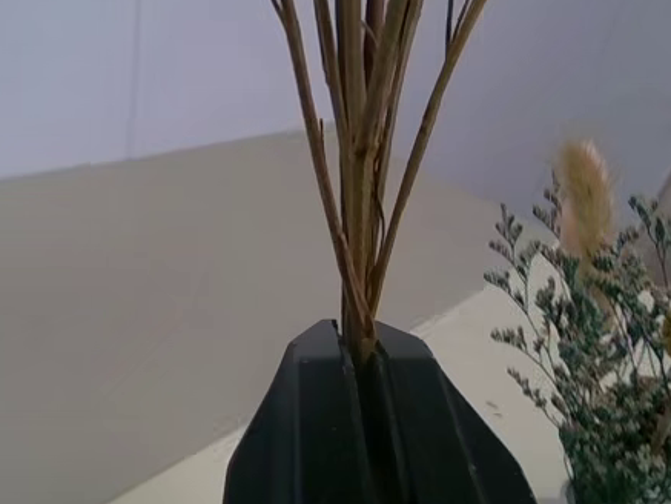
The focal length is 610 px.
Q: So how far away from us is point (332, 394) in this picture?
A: 7.4 centimetres.
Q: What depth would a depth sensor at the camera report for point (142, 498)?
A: 34.7 centimetres.
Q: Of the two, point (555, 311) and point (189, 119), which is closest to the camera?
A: Point (555, 311).
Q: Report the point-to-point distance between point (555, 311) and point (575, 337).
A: 1.1 centimetres.
